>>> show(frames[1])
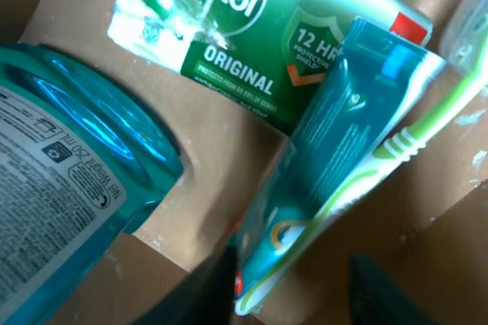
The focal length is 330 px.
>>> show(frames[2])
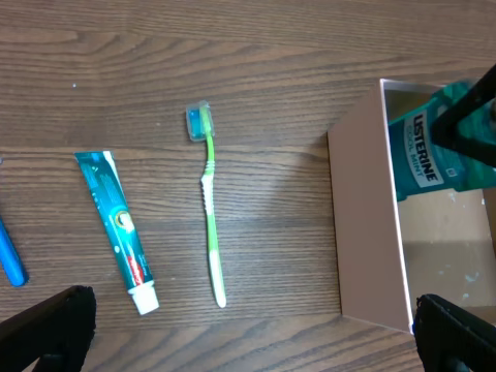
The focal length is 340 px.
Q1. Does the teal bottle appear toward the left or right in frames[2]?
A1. Right

